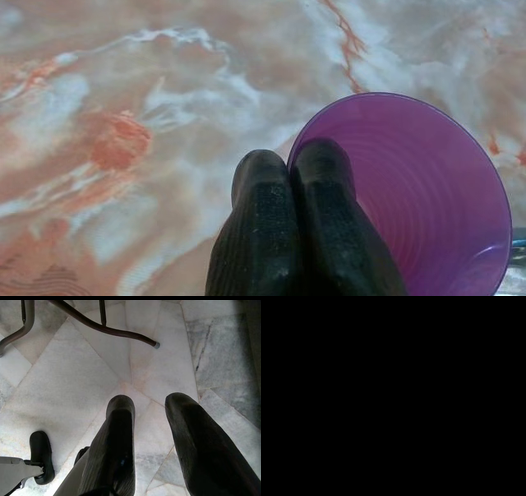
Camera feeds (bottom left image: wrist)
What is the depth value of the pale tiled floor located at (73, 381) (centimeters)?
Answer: 62.6 centimeters.
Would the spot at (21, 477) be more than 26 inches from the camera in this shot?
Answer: No.
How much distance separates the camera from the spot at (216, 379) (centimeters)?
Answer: 65.6 centimeters.
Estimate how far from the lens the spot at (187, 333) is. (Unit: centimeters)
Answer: 65.8 centimeters.
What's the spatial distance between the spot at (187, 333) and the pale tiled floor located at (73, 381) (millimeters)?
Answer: 487 millimeters.
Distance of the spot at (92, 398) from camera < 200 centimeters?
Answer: Yes.
